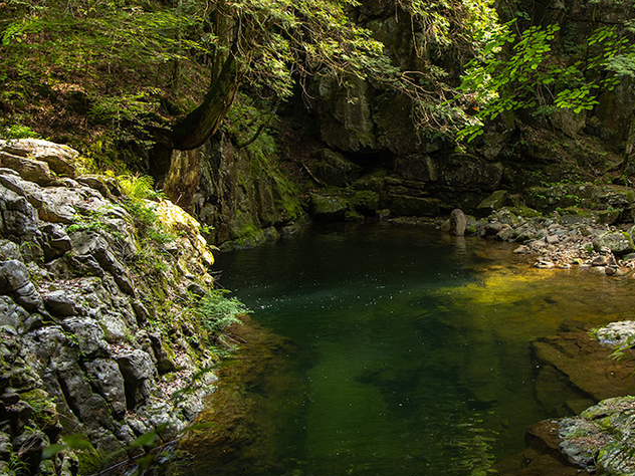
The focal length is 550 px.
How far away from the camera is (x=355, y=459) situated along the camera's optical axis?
5798 mm

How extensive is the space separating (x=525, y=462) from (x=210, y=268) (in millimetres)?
10350

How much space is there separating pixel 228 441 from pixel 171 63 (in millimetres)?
10259

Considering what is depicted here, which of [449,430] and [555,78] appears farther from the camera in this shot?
[449,430]

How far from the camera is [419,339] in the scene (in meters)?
9.33

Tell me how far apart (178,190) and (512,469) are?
10.6 m

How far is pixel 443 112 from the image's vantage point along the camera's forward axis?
11.8 metres

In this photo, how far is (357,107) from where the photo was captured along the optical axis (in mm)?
23690

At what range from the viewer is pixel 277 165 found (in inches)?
881

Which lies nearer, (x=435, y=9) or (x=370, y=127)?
(x=435, y=9)

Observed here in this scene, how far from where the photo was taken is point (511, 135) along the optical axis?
23.3 metres

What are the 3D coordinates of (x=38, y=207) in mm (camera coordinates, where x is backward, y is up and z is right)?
(-7139, 393, -3271)

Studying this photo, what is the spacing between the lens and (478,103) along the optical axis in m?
13.4

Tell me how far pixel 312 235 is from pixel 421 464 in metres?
15.2

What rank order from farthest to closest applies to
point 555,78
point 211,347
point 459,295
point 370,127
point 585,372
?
point 370,127
point 459,295
point 211,347
point 585,372
point 555,78

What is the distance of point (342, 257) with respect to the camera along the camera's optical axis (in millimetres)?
16617

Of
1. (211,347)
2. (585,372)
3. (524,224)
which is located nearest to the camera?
(585,372)

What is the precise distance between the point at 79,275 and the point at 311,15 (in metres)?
6.97

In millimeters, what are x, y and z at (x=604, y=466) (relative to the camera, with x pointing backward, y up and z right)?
(-4783, -2100, 2640)

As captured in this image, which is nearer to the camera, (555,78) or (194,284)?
(555,78)

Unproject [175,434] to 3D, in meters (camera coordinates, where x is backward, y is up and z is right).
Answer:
(-6.30, -2.09, -1.47)

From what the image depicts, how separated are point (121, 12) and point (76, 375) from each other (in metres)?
7.02

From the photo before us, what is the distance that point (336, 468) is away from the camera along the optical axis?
223 inches
